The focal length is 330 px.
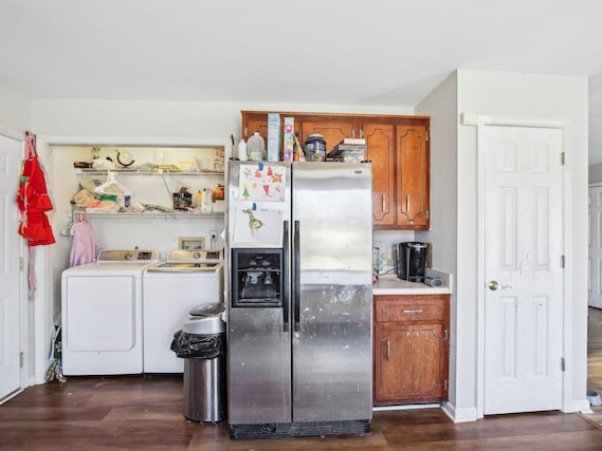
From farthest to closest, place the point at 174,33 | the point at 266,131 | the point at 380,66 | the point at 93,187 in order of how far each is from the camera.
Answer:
1. the point at 93,187
2. the point at 266,131
3. the point at 380,66
4. the point at 174,33

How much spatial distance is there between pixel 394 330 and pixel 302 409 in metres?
0.86

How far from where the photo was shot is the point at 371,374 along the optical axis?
2268 millimetres

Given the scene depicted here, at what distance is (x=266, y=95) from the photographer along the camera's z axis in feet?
9.27

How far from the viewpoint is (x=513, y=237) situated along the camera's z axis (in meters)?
2.44

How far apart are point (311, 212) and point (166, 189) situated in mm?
2225

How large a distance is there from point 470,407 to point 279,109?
9.31 feet

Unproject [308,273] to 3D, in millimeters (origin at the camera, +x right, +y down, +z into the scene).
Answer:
(50, 319, 2225)

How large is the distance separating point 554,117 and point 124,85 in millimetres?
3306

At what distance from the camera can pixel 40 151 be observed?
2905 mm

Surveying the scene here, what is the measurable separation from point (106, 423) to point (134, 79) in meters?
2.52

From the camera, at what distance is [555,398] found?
245 cm

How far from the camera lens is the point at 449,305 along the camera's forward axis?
2.49 metres

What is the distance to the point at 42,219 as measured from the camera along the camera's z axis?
2.84 metres

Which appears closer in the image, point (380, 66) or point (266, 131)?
point (380, 66)

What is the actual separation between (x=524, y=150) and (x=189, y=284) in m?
2.95

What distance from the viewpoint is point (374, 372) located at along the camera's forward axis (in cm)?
246

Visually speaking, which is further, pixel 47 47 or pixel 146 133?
pixel 146 133

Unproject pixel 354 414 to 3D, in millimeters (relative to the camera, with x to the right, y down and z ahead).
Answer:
(364, 1275, 2237)

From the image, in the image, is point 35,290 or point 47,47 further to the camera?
point 35,290

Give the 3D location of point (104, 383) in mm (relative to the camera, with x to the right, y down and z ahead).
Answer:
(-1740, 1404, 2935)

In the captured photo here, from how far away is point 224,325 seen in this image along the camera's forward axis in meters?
2.46

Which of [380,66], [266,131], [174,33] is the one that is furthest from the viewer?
[266,131]
